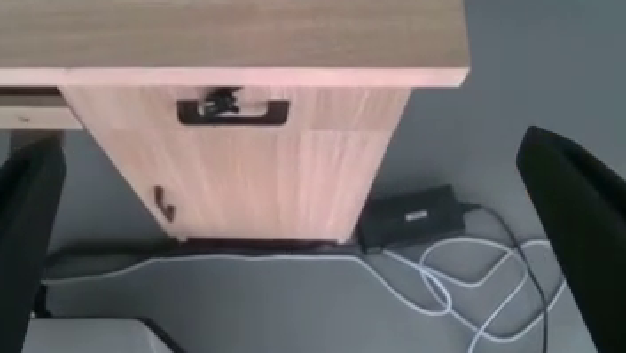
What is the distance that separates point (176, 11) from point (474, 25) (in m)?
1.058

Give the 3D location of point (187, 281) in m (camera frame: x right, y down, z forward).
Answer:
(-0.252, 0.210, 1.142)

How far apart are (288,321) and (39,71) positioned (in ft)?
2.561

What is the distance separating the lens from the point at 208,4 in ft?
1.601

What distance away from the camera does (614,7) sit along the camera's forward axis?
1444 mm

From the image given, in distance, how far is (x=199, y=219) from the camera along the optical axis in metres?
0.933

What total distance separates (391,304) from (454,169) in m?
0.323

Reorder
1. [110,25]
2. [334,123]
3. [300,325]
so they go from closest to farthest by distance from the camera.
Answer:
[110,25] < [334,123] < [300,325]

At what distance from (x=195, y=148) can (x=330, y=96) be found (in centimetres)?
19.6

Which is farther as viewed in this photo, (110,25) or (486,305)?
(486,305)

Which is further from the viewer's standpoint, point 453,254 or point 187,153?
point 453,254

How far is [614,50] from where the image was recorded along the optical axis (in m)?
1.403

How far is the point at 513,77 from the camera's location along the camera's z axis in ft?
4.462

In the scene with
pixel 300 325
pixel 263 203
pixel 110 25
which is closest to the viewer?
pixel 110 25

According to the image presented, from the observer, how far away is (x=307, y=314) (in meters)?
1.134

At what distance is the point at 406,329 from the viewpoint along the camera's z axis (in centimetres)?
113.7

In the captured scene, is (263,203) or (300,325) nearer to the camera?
(263,203)

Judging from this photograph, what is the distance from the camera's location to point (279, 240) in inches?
46.27

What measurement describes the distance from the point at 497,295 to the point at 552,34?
2.079ft

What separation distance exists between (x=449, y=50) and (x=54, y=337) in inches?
27.76

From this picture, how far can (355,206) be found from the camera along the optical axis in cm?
89.0

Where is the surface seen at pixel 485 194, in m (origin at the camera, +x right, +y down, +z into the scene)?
(0.351, 0.037, 1.252)

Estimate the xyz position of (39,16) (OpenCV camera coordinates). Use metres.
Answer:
(-0.234, -0.137, 0.475)
